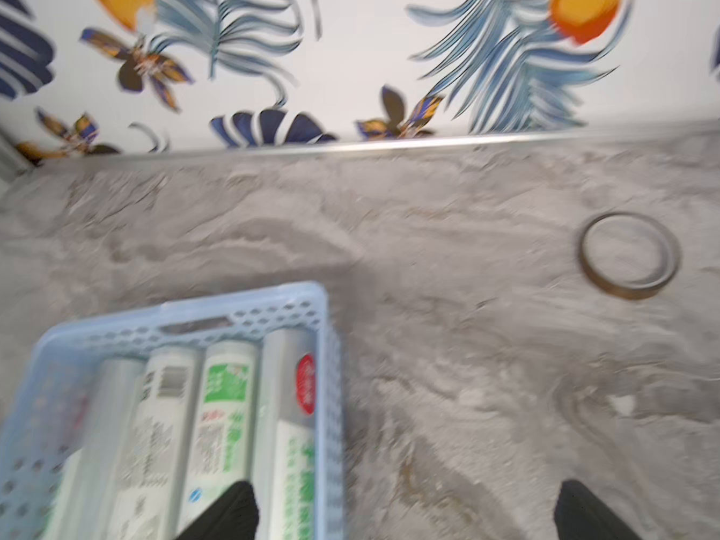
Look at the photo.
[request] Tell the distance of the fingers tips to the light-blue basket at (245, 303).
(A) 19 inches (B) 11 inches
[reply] B
